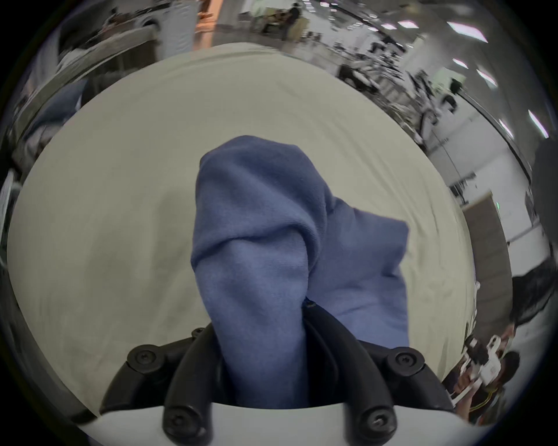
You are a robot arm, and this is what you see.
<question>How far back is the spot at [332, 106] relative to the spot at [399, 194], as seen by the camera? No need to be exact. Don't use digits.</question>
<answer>fifty-one millimetres</answer>
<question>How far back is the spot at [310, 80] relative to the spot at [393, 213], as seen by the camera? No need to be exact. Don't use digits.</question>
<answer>one hundred thirteen millimetres</answer>
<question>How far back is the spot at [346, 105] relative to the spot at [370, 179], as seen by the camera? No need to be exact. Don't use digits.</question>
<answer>one hundred ten millimetres</answer>
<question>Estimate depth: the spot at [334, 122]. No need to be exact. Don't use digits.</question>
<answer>two hundred fifty-five millimetres</answer>
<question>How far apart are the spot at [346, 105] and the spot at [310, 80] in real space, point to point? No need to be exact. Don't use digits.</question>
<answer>one hundred twenty-one millimetres</answer>
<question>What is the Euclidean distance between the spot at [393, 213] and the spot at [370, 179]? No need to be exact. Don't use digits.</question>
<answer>sixty-four millimetres</answer>
